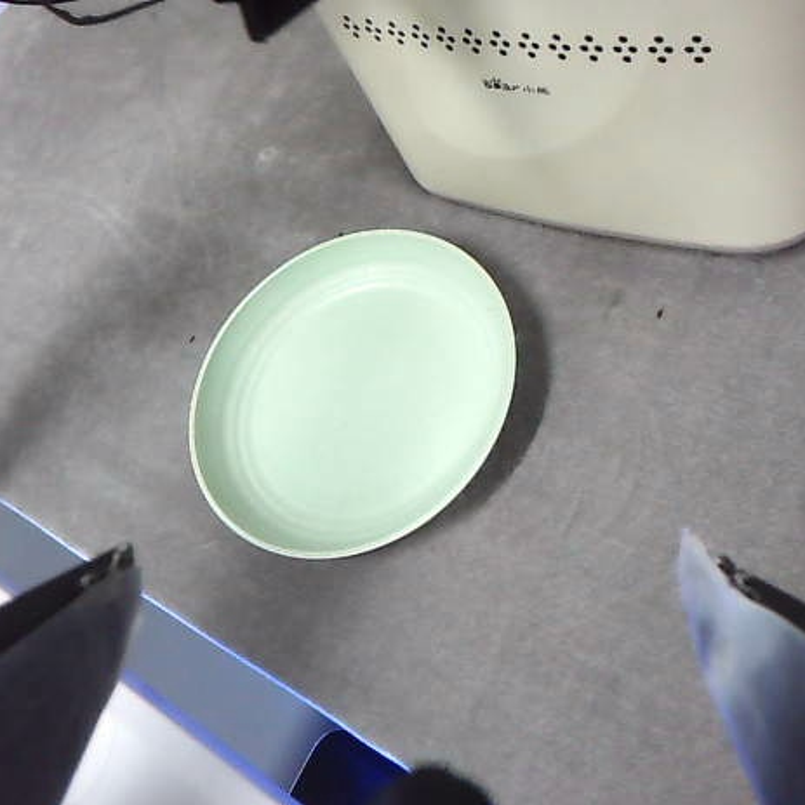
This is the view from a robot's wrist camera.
which of the toaster and the plate does the camera see from farther away
[a] the plate [b] the toaster

a

